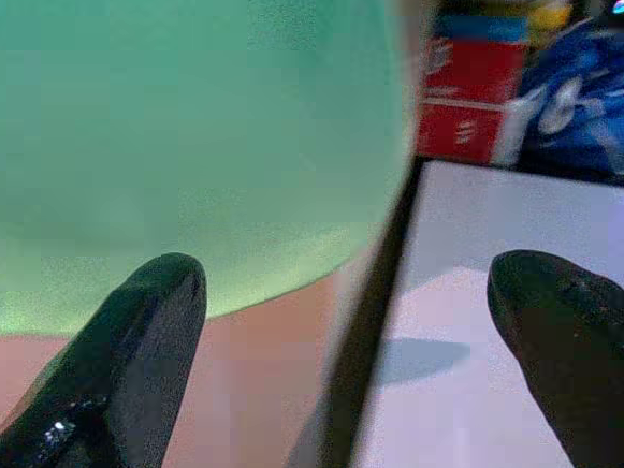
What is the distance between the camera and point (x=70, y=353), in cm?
Its depth is about 6.4 cm.

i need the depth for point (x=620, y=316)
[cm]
That's 6.8 cm.

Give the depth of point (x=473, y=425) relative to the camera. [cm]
Estimated at 25.3 cm.

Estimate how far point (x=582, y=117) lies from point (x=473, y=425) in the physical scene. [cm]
Approximately 70.8 cm.

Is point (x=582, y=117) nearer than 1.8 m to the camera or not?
yes

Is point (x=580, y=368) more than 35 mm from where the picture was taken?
yes

